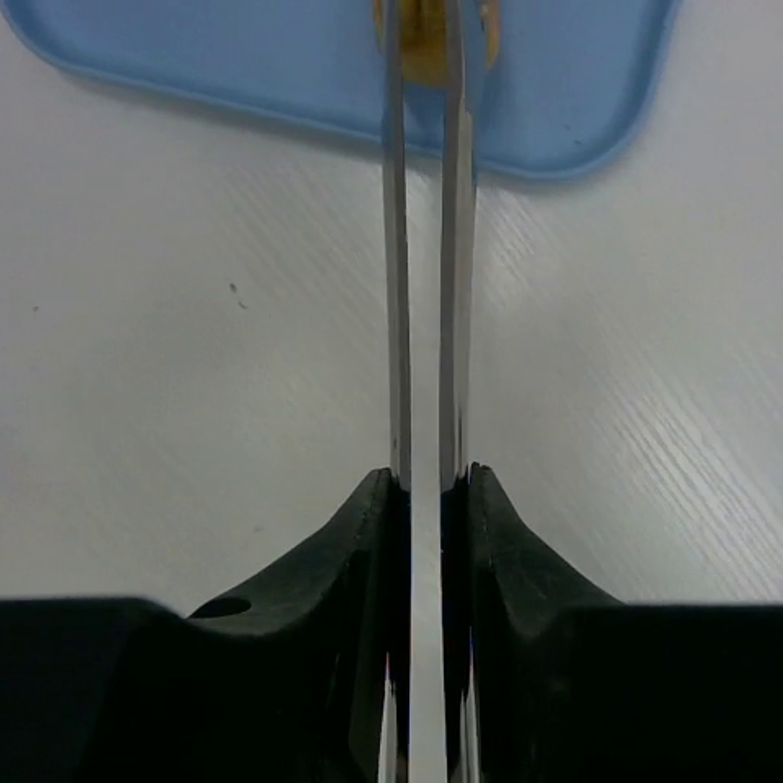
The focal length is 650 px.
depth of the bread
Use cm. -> 19.3
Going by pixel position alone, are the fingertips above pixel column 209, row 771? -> yes
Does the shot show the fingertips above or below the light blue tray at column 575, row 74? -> below
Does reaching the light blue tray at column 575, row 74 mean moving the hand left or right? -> right
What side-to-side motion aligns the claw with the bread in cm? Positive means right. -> -0.3
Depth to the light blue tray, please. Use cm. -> 20.5
